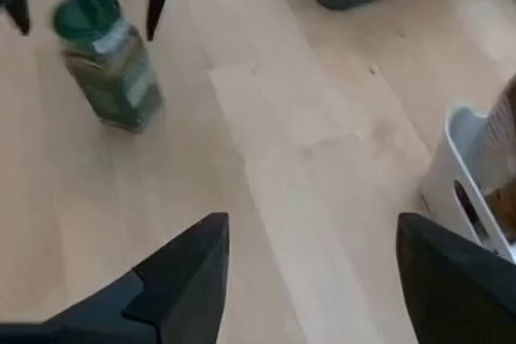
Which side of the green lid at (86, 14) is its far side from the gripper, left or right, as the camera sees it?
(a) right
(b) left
(b) left
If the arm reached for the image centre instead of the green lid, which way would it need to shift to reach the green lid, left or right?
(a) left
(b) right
(a) left
